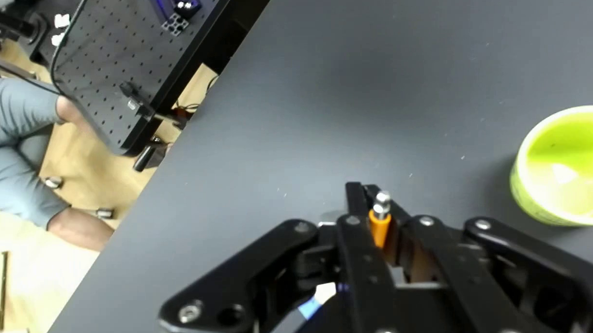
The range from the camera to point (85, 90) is 0.662 metres.
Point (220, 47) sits 0.590 metres from the camera.
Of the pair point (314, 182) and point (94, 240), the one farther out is point (94, 240).
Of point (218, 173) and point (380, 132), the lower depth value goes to point (380, 132).
